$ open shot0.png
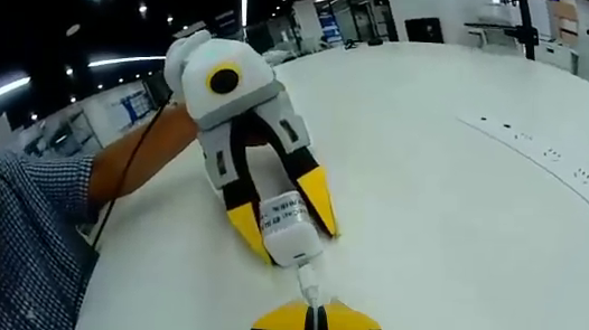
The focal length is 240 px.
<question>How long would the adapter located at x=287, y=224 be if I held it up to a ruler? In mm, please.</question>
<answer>47 mm.</answer>
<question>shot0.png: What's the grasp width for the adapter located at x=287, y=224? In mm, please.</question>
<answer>33 mm.</answer>
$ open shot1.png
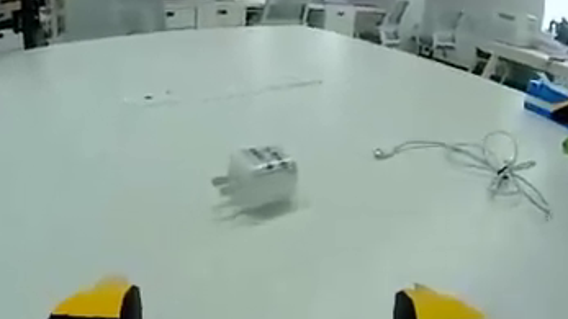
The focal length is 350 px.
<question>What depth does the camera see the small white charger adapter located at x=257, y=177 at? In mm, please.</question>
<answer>222 mm.</answer>
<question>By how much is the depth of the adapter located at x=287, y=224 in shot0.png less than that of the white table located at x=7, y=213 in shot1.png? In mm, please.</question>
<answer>62 mm.</answer>
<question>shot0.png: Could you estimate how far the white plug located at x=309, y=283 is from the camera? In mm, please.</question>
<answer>136 mm.</answer>
